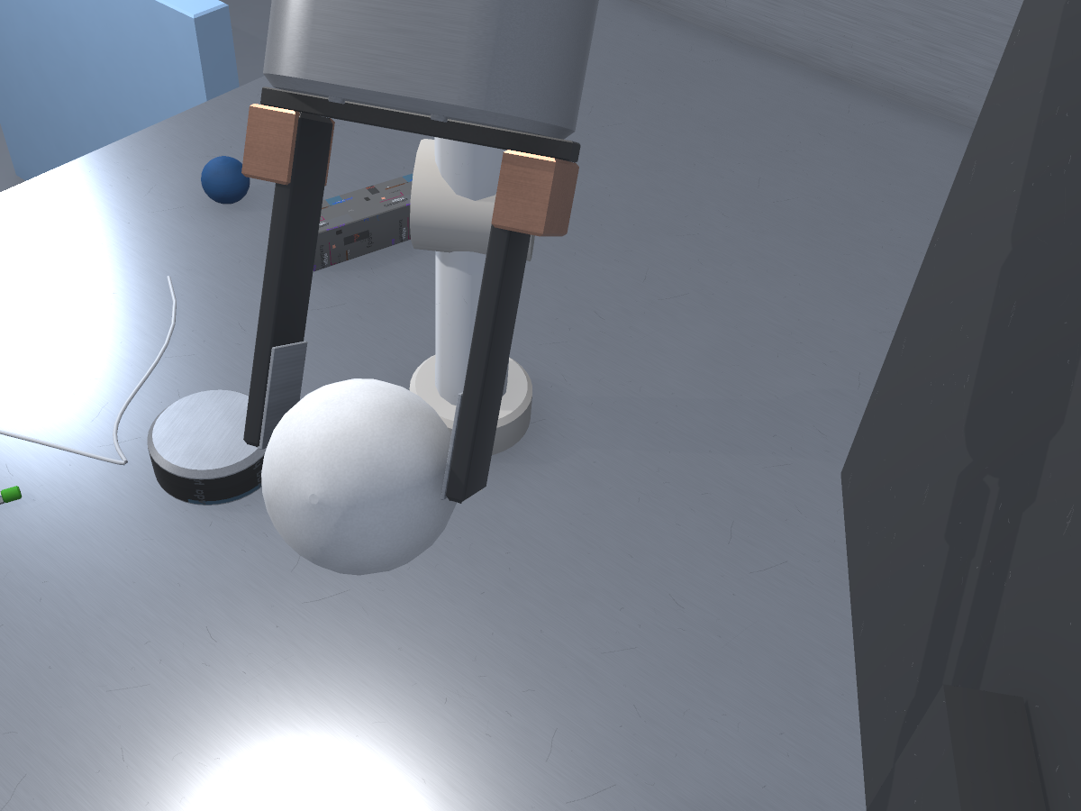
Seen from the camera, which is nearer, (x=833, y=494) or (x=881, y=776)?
(x=881, y=776)

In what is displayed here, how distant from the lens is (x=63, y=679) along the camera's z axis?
24.79 inches

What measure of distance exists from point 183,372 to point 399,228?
23.6 centimetres

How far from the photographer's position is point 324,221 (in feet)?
2.997

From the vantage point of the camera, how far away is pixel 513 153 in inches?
12.66

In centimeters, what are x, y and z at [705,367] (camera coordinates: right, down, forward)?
(13.4, -3.1, 87.0)

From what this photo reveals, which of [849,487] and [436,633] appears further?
[436,633]

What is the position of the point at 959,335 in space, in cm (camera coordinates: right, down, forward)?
(17.9, -3.0, 46.0)

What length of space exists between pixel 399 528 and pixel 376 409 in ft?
0.127

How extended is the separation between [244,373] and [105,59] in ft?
4.913

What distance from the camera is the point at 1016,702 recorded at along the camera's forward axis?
0.337 metres

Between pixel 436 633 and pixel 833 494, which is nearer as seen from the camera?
pixel 436 633

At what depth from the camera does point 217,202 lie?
38.45 inches

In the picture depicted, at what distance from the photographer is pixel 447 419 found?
29.82 inches

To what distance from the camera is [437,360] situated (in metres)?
0.759

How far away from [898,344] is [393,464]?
0.322m

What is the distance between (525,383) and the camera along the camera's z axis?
79.0cm
